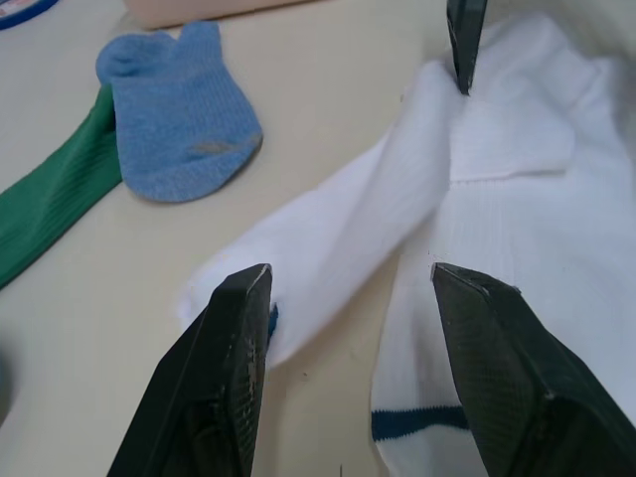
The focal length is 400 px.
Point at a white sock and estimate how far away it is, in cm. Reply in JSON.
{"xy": [547, 176], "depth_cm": 15.4}
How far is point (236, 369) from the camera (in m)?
0.063
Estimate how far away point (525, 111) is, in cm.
16.5
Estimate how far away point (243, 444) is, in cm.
6.6
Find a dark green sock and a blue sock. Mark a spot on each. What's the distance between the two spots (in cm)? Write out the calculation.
Dark green sock: at (50, 199), depth: about 21.5 cm
Blue sock: at (189, 128), depth: about 23.1 cm
Offset across the image: about 8.4 cm
Depth offset = 23.1 - 21.5 = 1.6 cm
Distance = sqrt(offset across the image^2 + depth offset^2) = sqrt(8.4^2 + 1.6^2) = 8.6 cm
